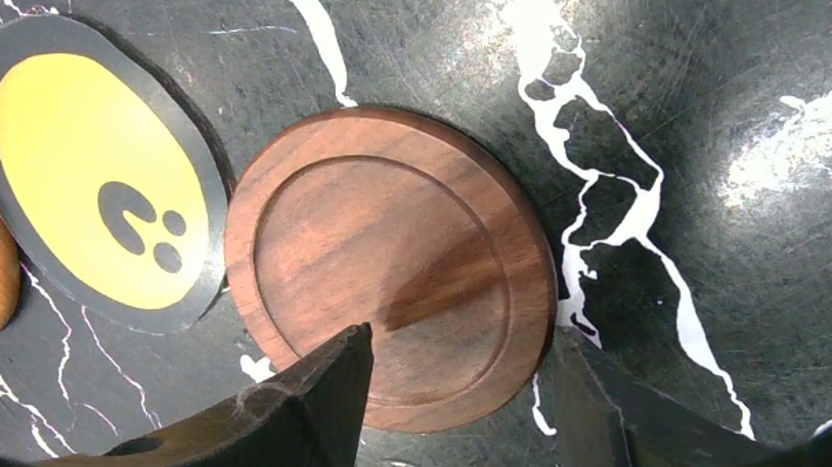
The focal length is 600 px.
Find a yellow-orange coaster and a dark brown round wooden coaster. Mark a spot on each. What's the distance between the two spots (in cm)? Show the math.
Yellow-orange coaster: pixel (91, 153), depth ≈ 16.5 cm
Dark brown round wooden coaster: pixel (387, 234), depth ≈ 14.5 cm
Gap across the image ≈ 8.9 cm
Depth gap = 16.5 - 14.5 = 2.0 cm
Total distance = √(gap across the image² + depth gap²) = √(8.9² + 2.0²) = 9.1 cm
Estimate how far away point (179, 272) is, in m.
0.174
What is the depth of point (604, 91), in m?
0.126
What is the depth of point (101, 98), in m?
0.157
